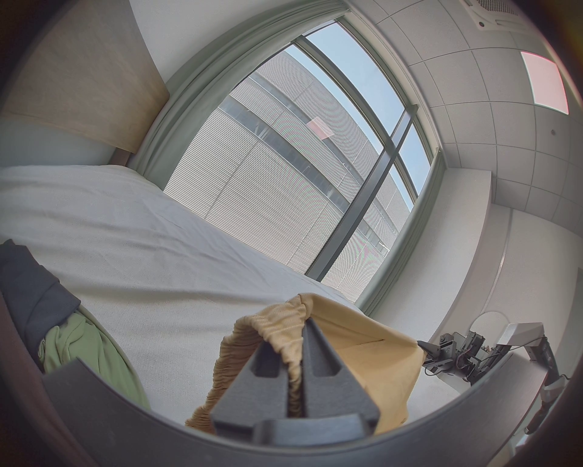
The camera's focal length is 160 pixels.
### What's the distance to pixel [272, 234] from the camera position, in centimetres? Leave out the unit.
122.9

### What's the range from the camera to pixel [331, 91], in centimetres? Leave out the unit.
109.3

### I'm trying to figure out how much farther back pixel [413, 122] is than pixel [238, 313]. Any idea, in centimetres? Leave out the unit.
125.3

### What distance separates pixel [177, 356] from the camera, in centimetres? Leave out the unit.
14.9

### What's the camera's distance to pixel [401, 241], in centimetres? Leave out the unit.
160.4

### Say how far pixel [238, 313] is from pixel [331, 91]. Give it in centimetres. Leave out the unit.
172.1

